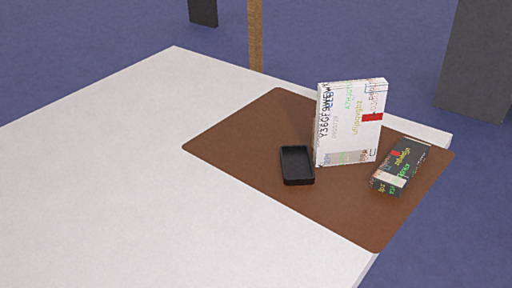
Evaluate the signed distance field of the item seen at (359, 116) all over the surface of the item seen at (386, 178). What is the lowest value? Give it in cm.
1.9cm
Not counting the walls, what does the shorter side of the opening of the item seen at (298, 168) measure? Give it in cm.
4.4cm
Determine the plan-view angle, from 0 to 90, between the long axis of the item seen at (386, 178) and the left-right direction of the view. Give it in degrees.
54 degrees
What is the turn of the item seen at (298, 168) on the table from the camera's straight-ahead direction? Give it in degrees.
1 degree
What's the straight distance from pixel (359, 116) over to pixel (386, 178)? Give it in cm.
10.8cm
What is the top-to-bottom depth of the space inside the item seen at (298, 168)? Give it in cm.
1.0cm
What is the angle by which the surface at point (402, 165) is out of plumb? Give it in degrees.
90 degrees
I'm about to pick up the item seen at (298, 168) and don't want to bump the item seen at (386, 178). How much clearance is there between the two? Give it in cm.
8.7cm
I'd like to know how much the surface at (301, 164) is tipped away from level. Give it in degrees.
0 degrees
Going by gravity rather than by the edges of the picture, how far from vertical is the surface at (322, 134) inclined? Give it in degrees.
0 degrees
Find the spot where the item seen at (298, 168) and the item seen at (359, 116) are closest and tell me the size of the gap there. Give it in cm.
0.5cm
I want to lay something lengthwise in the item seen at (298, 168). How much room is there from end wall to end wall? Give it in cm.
8.7cm
